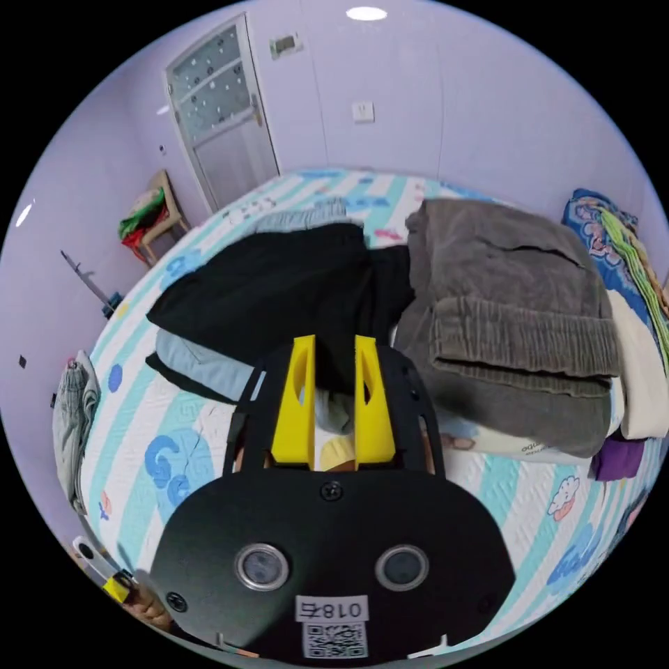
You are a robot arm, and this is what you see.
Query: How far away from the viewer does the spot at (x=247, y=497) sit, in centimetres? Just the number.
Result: 4.1
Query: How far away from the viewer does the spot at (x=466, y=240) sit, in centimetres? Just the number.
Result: 16.4
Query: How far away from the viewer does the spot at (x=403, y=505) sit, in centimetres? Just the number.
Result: 4.0
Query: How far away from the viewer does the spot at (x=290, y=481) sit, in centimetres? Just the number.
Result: 4.7
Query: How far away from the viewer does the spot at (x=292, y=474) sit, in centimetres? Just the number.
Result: 4.8
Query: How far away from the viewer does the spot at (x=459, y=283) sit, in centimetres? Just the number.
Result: 14.2
